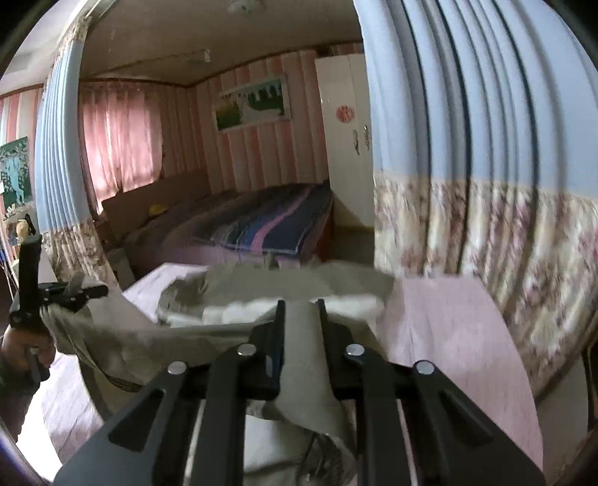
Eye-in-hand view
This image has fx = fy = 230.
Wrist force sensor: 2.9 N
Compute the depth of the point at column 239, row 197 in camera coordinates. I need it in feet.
9.5
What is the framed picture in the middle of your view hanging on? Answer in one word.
Wall
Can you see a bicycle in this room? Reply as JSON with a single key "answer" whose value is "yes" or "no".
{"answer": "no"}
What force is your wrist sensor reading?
My wrist force sensor reads 2.9 N.
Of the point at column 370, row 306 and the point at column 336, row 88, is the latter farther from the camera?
yes
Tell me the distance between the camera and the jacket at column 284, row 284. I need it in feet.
1.6
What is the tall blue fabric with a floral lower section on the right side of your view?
a curtain
